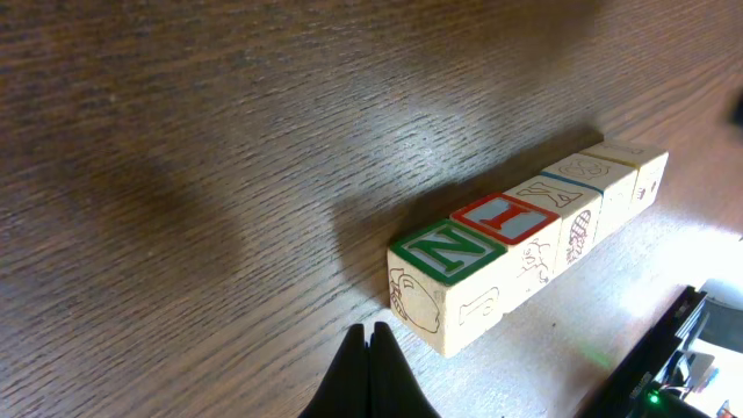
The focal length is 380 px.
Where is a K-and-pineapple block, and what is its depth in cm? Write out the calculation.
Position in the image: (569, 199)
Edges: (541, 175), (587, 251)
Size in the image = sqrt((587 - 541)^2 + (251 - 175)^2) = 89 px
Real size ≈ 3.8 cm
Depth = focal length * real size / size in the image = 380 * 3.8 / 89 = 16.2 cm
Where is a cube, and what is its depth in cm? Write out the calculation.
Position in the image: (594, 173)
Edges: (575, 155), (626, 220)
Size in the image = sqrt((626 - 575)^2 + (220 - 155)^2) = 83 px
Real size ≈ 3.9 cm
Depth = focal length * real size / size in the image = 380 * 3.9 / 83 = 17.9 cm
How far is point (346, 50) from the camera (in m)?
0.098
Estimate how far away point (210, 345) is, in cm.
10.4
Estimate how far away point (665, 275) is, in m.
0.404
